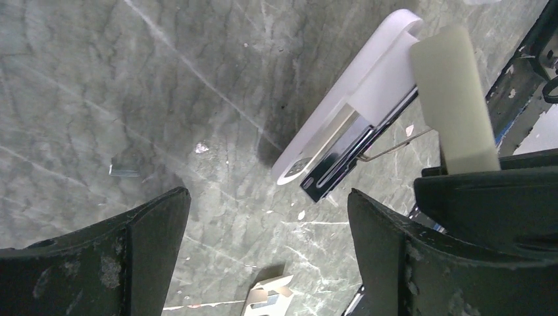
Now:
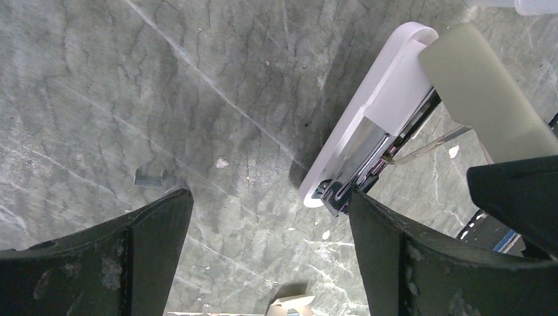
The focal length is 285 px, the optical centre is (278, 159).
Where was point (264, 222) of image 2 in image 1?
[244, 206]
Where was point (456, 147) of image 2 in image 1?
[412, 126]
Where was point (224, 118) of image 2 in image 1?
[203, 102]
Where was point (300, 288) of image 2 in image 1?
[278, 270]
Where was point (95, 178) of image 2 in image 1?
[63, 170]
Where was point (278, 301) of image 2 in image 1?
[258, 284]
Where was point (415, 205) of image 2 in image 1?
[378, 182]
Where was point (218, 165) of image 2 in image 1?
[197, 150]
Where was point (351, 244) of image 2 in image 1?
[324, 223]
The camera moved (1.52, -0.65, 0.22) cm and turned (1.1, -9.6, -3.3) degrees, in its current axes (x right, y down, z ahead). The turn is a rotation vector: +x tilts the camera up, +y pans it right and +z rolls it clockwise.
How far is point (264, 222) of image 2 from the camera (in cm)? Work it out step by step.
Match in image 1: (244, 206)
Lens distortion: small
Without the rotation = (244, 206) rotated by (-1.1, 9.6, 3.3) degrees = (289, 211)
Disparity in x = 289 − 264 = 25 px
Pixels from centre = 289 − 278 = 11 px
Depth = (focal length × move right − pixels from centre × move ahead) / disparity = (285 × 1.52 − 11 × 0.22) / 25 = (433.2 − 2.42) / 25 = 430.78 / 25 = 17.2 cm
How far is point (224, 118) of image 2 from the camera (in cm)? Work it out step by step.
Match in image 1: (203, 102)
Lens distortion: small
Without the rotation = (203, 102) rotated by (-1.1, 9.6, 3.3) degrees = (256, 106)
Disparity in x = 256 − 224 = 32 px
Pixels from centre = 256 − 278 = -22 px
Depth = (focal length × move right − pixels from centre × move ahead) / disparity = (285 × 1.52 − (-22) × 0.22) / 32 = (433.2 − (-4.84)) / 32 = 438.04 / 32 = 13.7 cm
